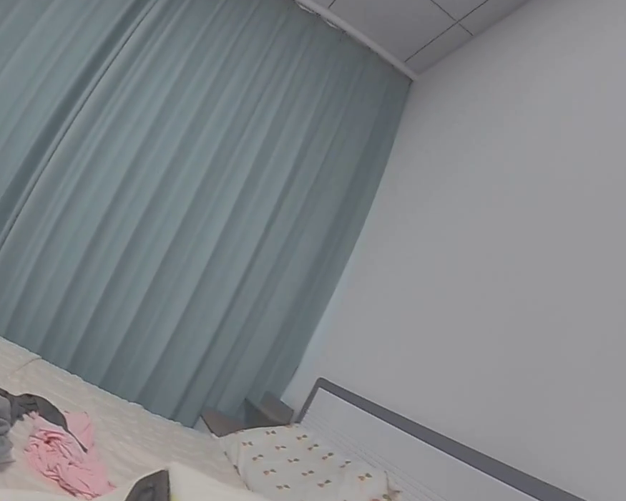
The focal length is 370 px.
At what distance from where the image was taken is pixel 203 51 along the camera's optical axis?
75.49 inches

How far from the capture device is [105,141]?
1621mm

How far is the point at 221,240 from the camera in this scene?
1.864 metres

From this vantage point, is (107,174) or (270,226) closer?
(107,174)

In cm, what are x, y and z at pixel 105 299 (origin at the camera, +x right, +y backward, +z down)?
(-97.0, -155.9, 22.8)

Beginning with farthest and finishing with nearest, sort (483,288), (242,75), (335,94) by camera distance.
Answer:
(335,94) > (242,75) > (483,288)

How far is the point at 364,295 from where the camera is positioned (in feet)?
6.155

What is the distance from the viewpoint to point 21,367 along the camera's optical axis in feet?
3.063

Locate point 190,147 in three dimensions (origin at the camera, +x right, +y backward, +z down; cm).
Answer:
(-60.2, -182.7, -54.7)

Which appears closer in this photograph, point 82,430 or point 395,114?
point 82,430

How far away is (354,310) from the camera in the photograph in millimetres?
1882

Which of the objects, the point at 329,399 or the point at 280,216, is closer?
the point at 329,399

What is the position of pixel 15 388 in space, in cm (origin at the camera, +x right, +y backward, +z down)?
(-81.2, -76.4, 39.3)

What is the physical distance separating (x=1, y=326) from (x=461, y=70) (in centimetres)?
280.9

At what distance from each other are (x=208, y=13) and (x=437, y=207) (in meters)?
1.644

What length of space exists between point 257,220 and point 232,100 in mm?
678

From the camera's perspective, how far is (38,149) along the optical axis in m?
1.448

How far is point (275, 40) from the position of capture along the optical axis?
214.0 cm

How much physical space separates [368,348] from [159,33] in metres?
1.945

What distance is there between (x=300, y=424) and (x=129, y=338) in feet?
3.002

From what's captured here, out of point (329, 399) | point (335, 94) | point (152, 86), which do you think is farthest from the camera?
point (335, 94)

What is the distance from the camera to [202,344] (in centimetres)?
178.0

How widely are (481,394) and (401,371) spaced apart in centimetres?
36.6
